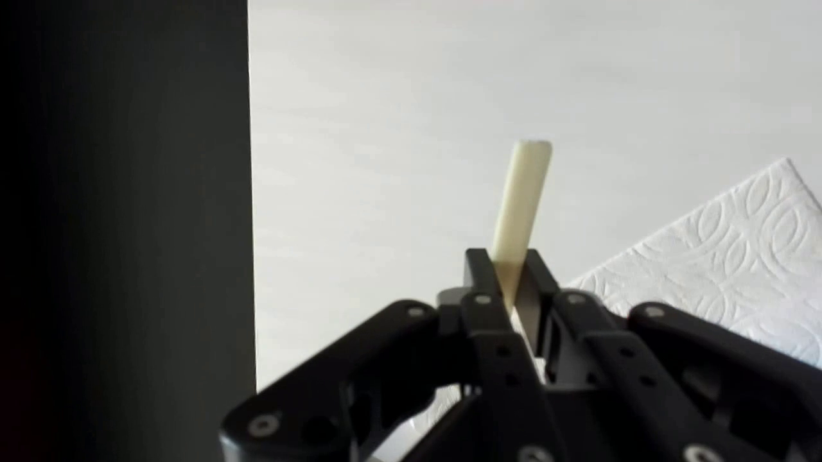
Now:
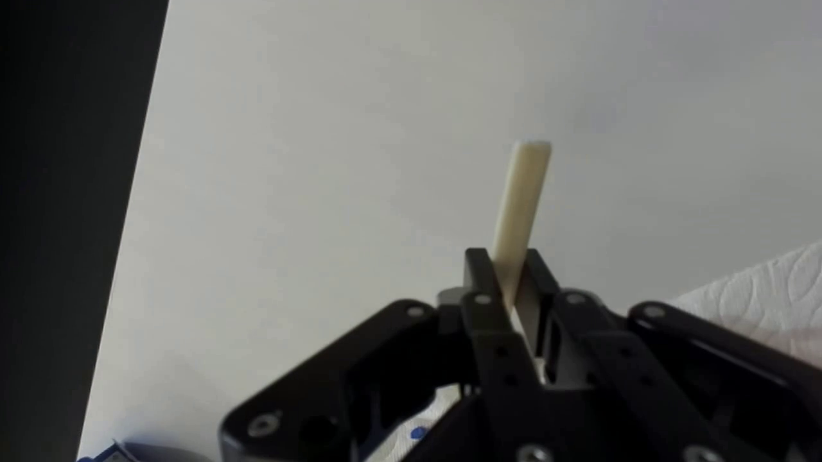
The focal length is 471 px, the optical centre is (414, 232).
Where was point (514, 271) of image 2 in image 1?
on the gripper
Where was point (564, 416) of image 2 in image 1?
on the gripper
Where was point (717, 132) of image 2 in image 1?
[655, 126]
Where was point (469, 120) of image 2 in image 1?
[480, 161]
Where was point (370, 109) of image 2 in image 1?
[409, 171]
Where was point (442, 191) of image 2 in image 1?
[474, 214]
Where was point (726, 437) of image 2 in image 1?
on the gripper
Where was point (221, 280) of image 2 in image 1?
[332, 315]
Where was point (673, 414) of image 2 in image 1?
on the gripper
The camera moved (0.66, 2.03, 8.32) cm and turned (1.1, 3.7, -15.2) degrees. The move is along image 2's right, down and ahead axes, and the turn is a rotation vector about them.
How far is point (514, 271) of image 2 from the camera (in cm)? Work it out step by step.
Same point in image 1: it moves with the camera, so can't triangulate
Depth by eye: about 15.8 cm
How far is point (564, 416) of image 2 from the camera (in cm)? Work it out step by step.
Same point in image 1: it moves with the camera, so can't triangulate
Depth by eye: about 8.4 cm
